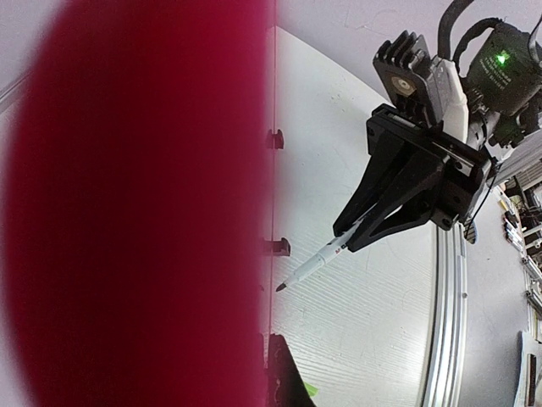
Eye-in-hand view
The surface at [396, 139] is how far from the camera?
18.5 centimetres
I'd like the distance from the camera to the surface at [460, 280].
44.6 centimetres
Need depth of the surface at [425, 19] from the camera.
48.8 centimetres
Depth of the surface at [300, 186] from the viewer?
39.5 centimetres
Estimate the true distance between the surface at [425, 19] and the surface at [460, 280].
55.7 centimetres
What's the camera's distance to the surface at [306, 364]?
28.4 centimetres
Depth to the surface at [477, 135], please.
18.7 centimetres
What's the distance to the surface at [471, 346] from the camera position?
39.0 centimetres
